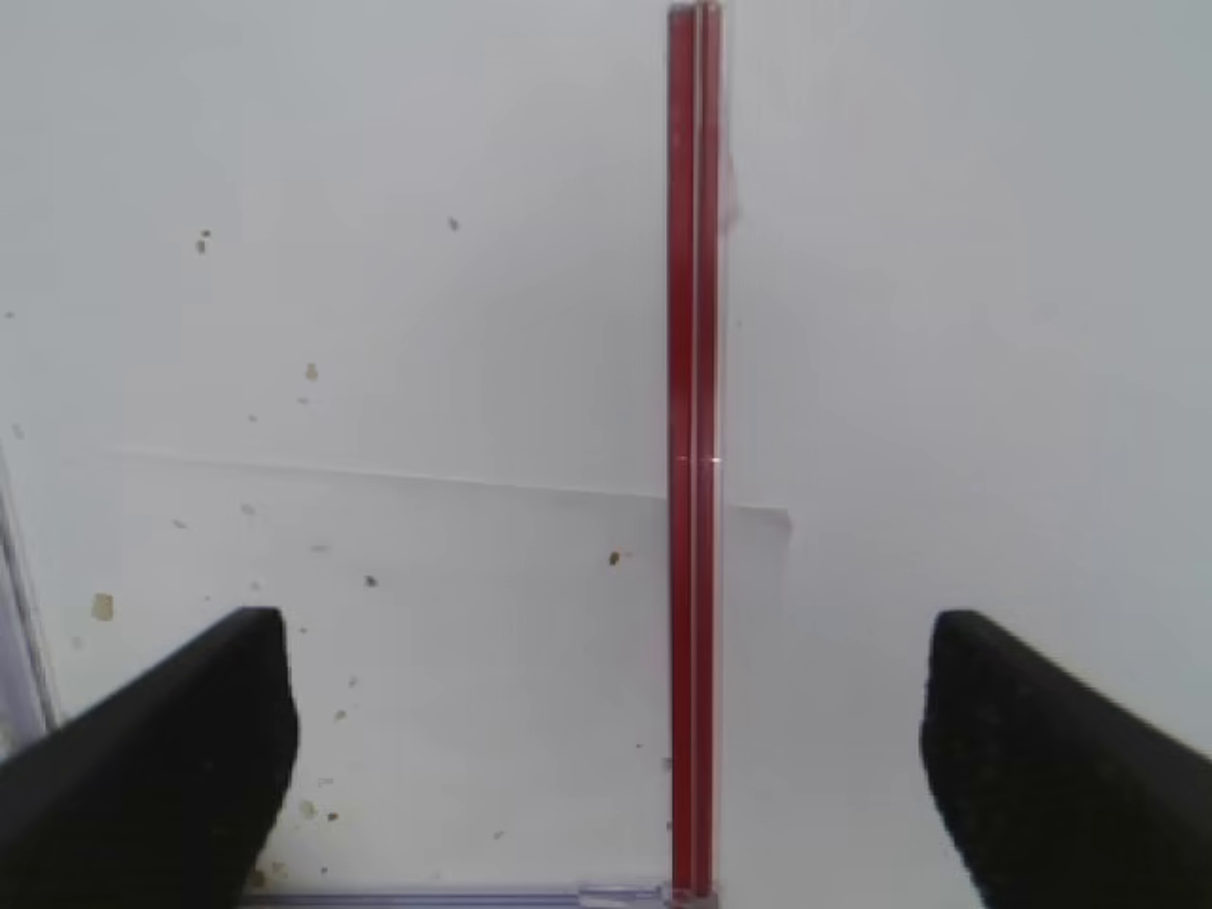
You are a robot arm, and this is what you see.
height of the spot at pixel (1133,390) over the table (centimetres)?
around 0.0 centimetres
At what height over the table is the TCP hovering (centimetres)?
around 9.4 centimetres
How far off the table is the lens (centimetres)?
around 19.9 centimetres
